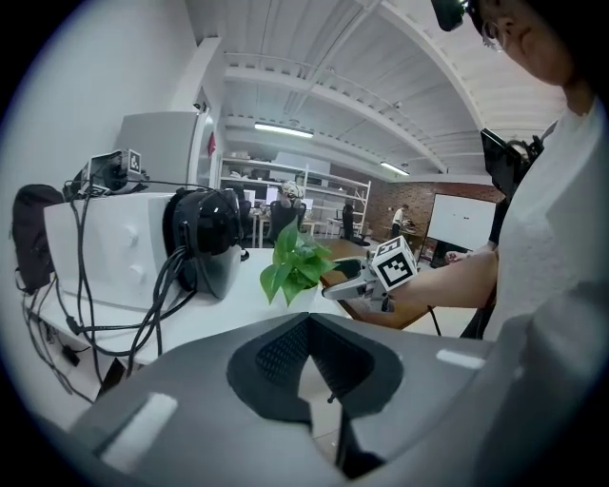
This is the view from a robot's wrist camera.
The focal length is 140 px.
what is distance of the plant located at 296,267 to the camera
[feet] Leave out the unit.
0.9
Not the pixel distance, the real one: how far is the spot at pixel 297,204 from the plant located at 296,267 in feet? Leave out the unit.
5.4
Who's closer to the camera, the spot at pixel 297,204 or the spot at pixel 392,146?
spot at pixel 297,204
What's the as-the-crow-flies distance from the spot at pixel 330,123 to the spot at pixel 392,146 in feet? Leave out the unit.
5.6
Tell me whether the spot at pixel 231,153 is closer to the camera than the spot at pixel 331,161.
yes
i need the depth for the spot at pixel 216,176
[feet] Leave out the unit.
8.5
